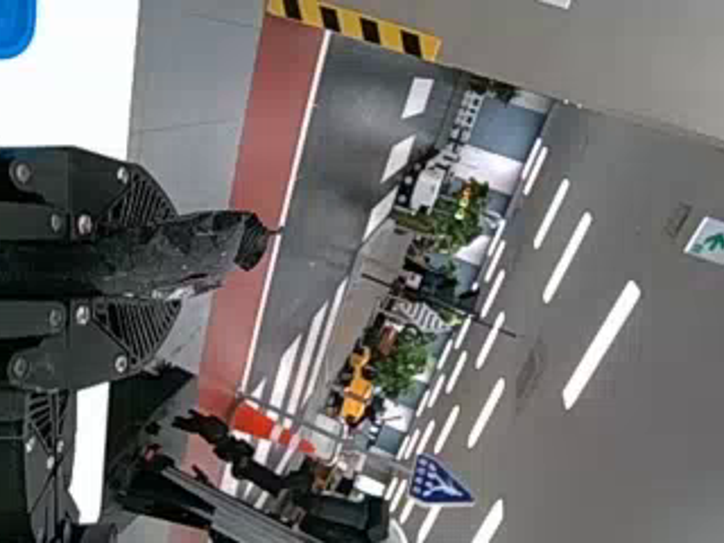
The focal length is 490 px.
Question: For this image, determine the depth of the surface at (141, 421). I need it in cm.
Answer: 166.9 cm

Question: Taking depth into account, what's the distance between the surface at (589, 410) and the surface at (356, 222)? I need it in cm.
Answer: 280.2 cm

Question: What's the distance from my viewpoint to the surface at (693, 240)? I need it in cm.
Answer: 286.0 cm

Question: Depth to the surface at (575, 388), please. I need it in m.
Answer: 4.322 m

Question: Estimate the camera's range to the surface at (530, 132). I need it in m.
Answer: 7.793 m

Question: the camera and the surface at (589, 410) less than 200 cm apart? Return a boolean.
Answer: false

